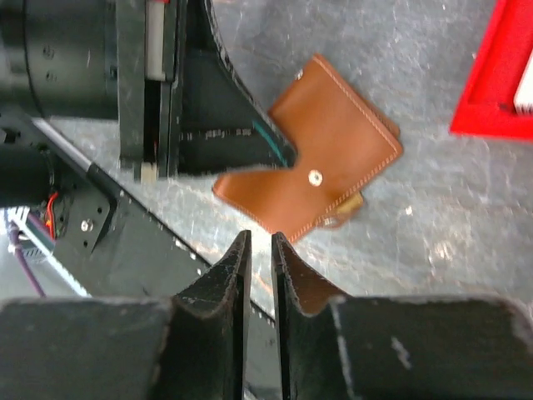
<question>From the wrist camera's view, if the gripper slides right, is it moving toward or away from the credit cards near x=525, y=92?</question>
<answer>Toward</answer>
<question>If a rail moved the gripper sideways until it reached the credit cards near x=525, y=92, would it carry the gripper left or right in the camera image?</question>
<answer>Right</answer>
